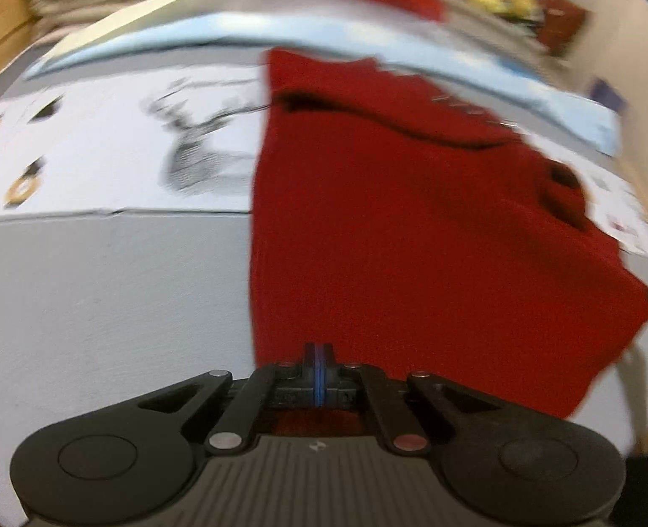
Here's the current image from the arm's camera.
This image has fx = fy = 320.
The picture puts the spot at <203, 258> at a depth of 268 mm.
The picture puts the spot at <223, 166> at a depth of 326 mm.
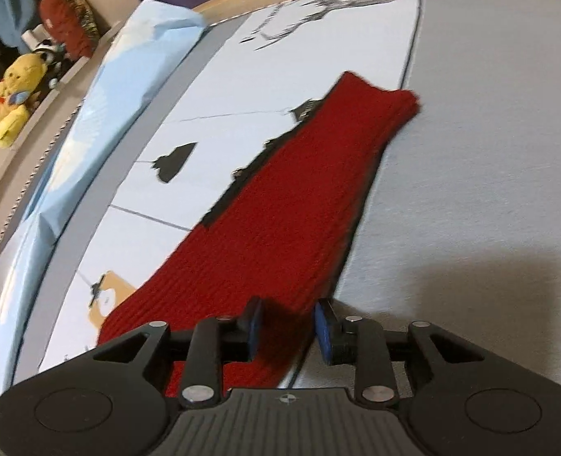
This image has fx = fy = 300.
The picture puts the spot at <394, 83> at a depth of 228 mm.
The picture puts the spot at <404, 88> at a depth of 219 mm.
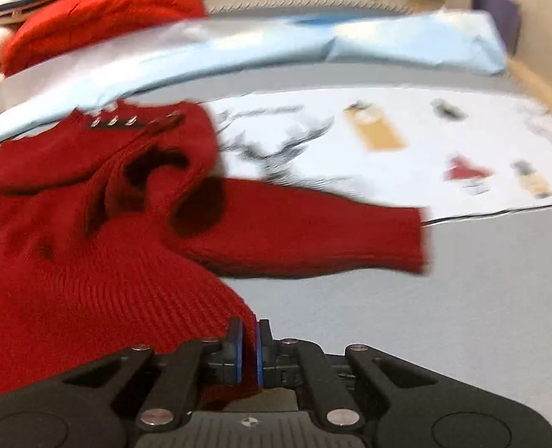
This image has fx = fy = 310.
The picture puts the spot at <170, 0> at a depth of 589 mm.
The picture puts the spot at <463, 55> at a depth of 610 mm.
